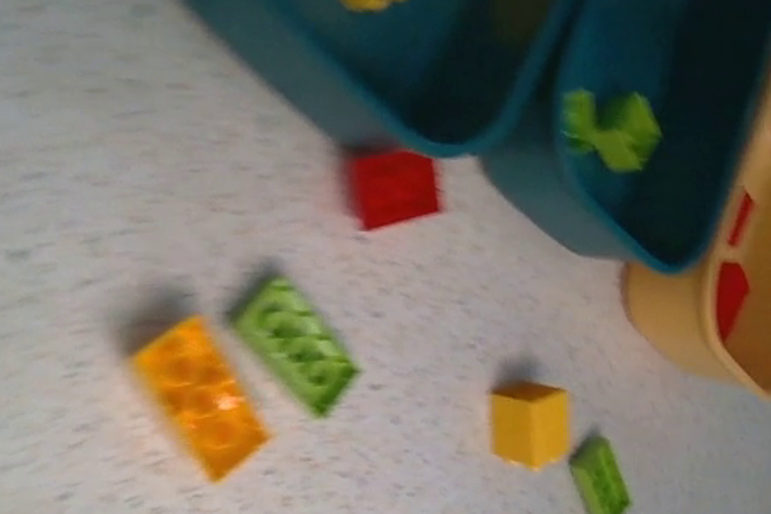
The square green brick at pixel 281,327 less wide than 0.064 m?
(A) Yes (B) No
A

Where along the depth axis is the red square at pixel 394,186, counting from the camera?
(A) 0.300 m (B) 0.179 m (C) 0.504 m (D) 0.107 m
A

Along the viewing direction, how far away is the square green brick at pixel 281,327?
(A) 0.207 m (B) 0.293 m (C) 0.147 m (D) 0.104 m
B

